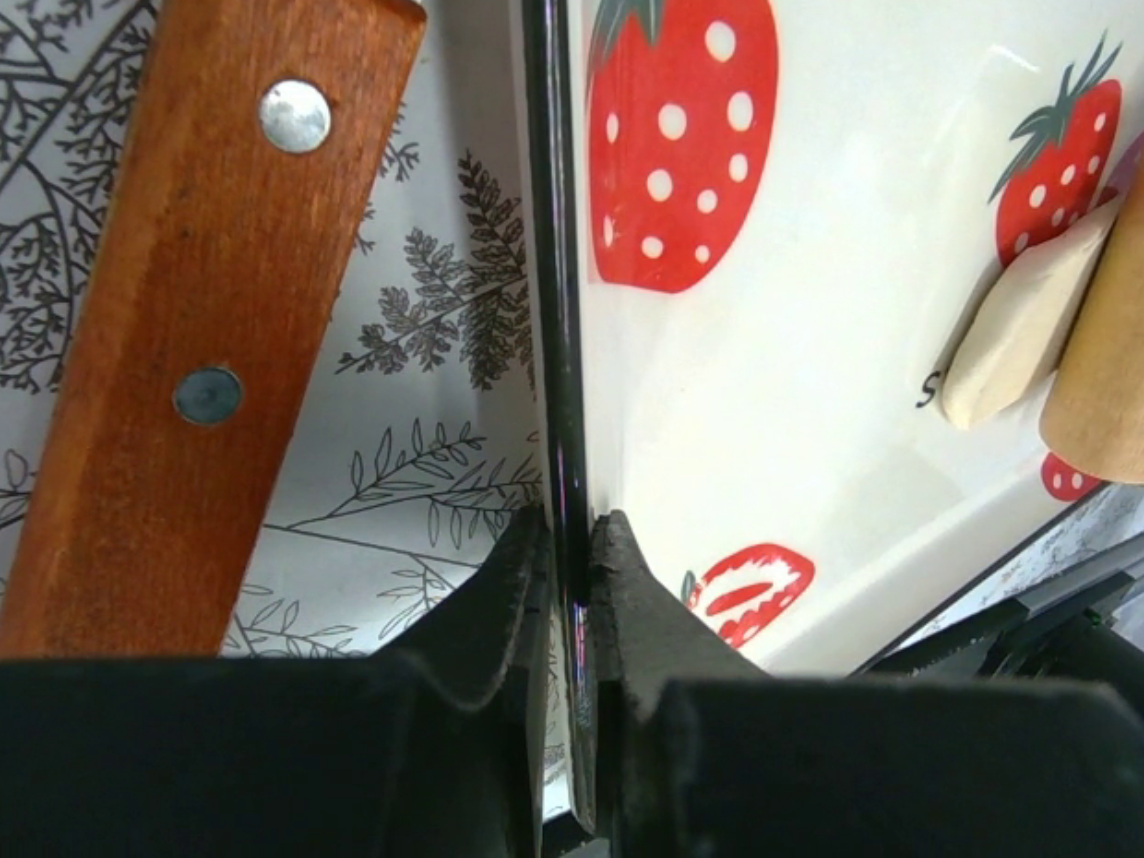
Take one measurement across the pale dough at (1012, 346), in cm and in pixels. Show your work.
Actual span: about 6.1 cm
Endpoints: (970, 427), (1080, 220)
Apparent span = sqrt((1080 - 970)^2 + (427 - 220)^2) = 234 px
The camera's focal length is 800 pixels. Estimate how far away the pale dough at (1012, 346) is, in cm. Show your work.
Distance from the camera = focal length * actual span / apparent span = 800 * 6.1 / 234 = 20.9 cm
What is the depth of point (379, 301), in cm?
10.8
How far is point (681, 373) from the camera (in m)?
0.15
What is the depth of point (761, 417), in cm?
17.3
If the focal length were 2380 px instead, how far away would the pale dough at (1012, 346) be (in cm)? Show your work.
Distance from the camera = focal length * actual span / apparent span = 2380 * 6.1 / 234 = 62.0 cm
